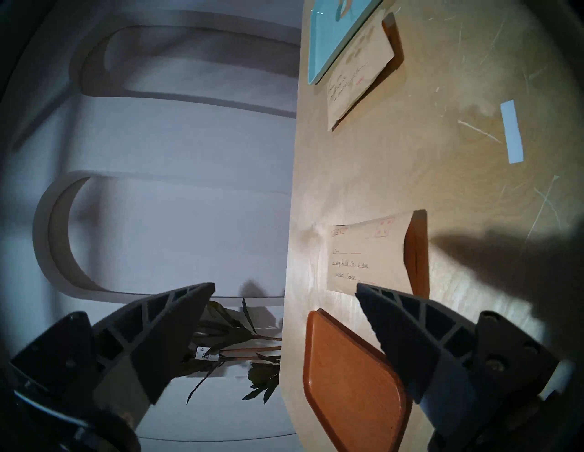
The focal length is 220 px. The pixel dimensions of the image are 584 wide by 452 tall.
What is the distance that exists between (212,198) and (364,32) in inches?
56.94

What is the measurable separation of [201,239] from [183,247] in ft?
0.446

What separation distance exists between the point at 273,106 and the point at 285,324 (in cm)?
165.3

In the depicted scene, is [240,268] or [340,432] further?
[240,268]

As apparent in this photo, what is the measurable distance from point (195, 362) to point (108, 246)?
37.96 inches

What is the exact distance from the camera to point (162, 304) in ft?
0.275

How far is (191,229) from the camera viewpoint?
4.950 feet

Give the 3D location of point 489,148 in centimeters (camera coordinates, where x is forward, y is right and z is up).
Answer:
(13.2, 14.2, 5.4)

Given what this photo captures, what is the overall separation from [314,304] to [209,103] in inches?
66.91

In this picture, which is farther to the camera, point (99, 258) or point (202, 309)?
point (99, 258)

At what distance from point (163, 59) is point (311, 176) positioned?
1.867m

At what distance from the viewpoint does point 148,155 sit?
4.213 feet

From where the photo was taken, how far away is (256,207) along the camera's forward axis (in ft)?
5.323

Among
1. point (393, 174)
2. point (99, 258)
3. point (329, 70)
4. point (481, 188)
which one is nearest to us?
point (481, 188)

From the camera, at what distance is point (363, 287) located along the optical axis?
101mm

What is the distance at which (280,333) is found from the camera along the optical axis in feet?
4.854

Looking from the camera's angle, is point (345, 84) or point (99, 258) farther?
point (99, 258)

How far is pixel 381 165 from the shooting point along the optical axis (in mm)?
250

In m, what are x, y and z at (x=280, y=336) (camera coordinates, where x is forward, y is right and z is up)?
(1.477, -0.056, -0.770)

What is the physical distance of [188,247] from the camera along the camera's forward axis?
1.505m

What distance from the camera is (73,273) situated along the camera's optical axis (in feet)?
4.212

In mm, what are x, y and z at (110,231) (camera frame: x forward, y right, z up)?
(1367, -1214, -48)

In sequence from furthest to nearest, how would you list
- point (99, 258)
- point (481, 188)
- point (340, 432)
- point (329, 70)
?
1. point (99, 258)
2. point (329, 70)
3. point (340, 432)
4. point (481, 188)
